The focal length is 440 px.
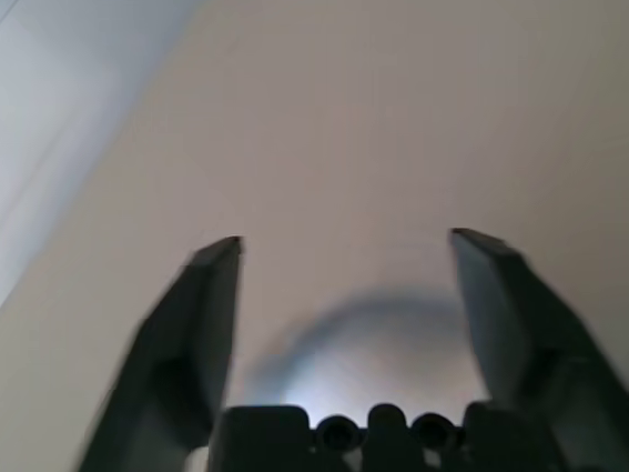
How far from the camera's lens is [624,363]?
16.4cm

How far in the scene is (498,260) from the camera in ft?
0.335

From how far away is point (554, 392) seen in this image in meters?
0.080

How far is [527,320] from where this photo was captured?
0.086 m

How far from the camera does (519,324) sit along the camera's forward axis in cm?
8.7

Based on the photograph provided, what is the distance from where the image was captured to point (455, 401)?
0.636 ft

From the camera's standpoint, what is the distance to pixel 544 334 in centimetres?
8.2

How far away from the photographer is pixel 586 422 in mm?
72
